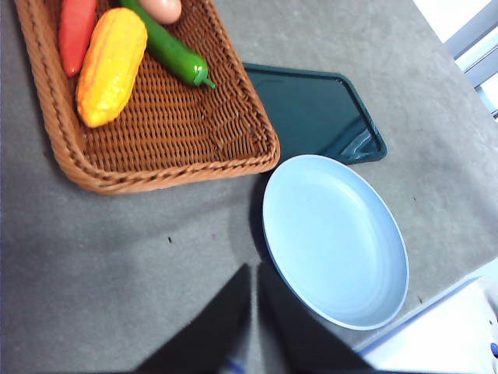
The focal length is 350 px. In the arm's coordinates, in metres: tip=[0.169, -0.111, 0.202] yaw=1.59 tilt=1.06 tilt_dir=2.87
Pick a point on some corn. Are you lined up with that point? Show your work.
Corn: at (112, 65)
Spot straight below the gripper: (139, 365)
Gap right in the picture: about -0.078 m
Gap up in the picture: about 0.215 m
Picture right, in the arm's axes = (cos(yaw), sin(yaw)) = (cos(1.59), sin(1.59)) = (-0.019, 1.000)
Picture up, in the arm's axes = (-sin(yaw), cos(yaw)) = (-1.000, -0.019)
Move = gap right * picture right + gap up * picture up = -0.078 * (-0.019, 1.000) + 0.215 * (-1.000, -0.019) = (-0.214, -0.082) m
Target = tip + move = (0.169, -0.111) + (-0.214, -0.082) = (-0.045, -0.193) m
Distance to move = sqrt((-0.214)^2 + (-0.082)^2) = 0.229 m
Lined up (within 0.02 m)? 0.229 >= 0.02, so no
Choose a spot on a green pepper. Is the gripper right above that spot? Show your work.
Green pepper: at (167, 51)
Spot straight below the gripper: (139, 365)
Gap right in the picture: about -0.035 m, after correcting for the viewing angle (in raw pixels, the point is right of the landing spot)
Gap up in the picture: about 0.290 m
Picture right, in the arm's axes = (cos(yaw), sin(yaw)) = (cos(1.59), sin(1.59)) = (-0.019, 1.000)
Picture up, in the arm's axes = (-sin(yaw), cos(yaw)) = (-1.000, -0.019)
Move = gap right * picture right + gap up * picture up = -0.035 * (-0.019, 1.000) + 0.290 * (-1.000, -0.019) = (-0.289, -0.041) m
Target = tip + move = (0.169, -0.111) + (-0.289, -0.041) = (-0.120, -0.152) m
Distance to move = sqrt((-0.289)^2 + (-0.041)^2) = 0.292 m
Lined up (within 0.02 m)? 0.292 >= 0.02, so no
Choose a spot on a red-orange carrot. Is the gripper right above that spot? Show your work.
Red-orange carrot: at (77, 30)
Spot straight below the gripper: (139, 365)
Gap right in the picture: about -0.116 m
Gap up in the picture: about 0.260 m
Picture right, in the arm's axes = (cos(yaw), sin(yaw)) = (cos(1.59), sin(1.59)) = (-0.019, 1.000)
Picture up, in the arm's axes = (-sin(yaw), cos(yaw)) = (-1.000, -0.019)
Move = gap right * picture right + gap up * picture up = -0.116 * (-0.019, 1.000) + 0.260 * (-1.000, -0.019) = (-0.258, -0.121) m
Target = tip + move = (0.169, -0.111) + (-0.258, -0.121) = (-0.089, -0.232) m
Distance to move = sqrt((-0.258)^2 + (-0.121)^2) = 0.285 m
Lined up (within 0.02 m)? 0.285 >= 0.02, so no
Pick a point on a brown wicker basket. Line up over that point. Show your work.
Brown wicker basket: at (175, 172)
Spot straight below the gripper: (139, 365)
Gap right in the picture: about -0.011 m, after correcting for the viewing angle (in raw pixels, the point is right of the landing spot)
Gap up in the picture: about 0.124 m
Picture right, in the arm's axes = (cos(yaw), sin(yaw)) = (cos(1.59), sin(1.59)) = (-0.019, 1.000)
Picture up, in the arm's axes = (-sin(yaw), cos(yaw)) = (-1.000, -0.019)
Move = gap right * picture right + gap up * picture up = -0.011 * (-0.019, 1.000) + 0.124 * (-1.000, -0.019) = (-0.124, -0.013) m
Target = tip + move = (0.169, -0.111) + (-0.124, -0.013) = (0.045, -0.124) m
Distance to move = sqrt((-0.124)^2 + (-0.013)^2) = 0.125 m
Lined up to begin with (within 0.02 m)? 0.125 >= 0.02, so no
